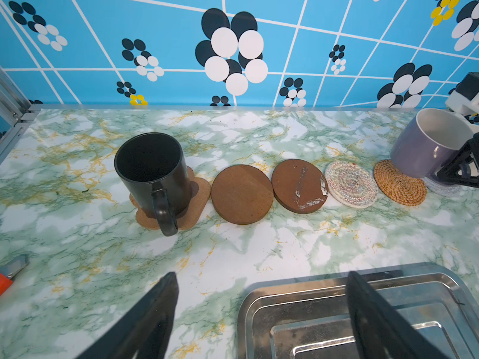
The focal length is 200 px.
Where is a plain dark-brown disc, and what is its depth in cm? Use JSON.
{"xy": [243, 193], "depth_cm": 35.2}
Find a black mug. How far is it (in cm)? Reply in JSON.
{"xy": [149, 159], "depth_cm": 30.1}
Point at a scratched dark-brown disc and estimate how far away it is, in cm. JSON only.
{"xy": [299, 181], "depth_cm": 38.2}
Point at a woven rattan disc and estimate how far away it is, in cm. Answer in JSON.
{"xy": [404, 188], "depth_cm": 41.2}
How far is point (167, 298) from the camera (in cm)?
8.6
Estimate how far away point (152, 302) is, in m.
0.074
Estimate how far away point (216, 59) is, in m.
0.452
